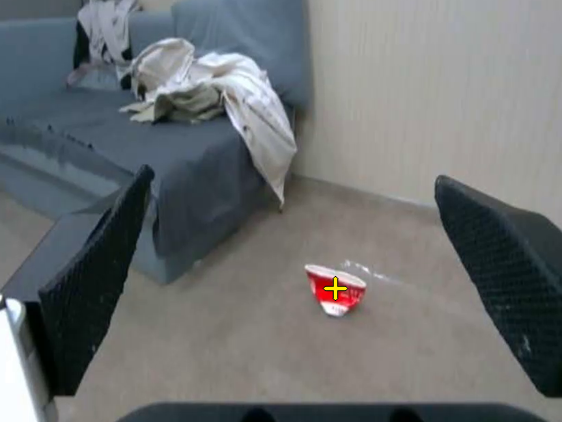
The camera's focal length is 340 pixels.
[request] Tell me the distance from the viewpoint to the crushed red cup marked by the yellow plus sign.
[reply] Around 843mm.
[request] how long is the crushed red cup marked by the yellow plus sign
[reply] Around 128mm.
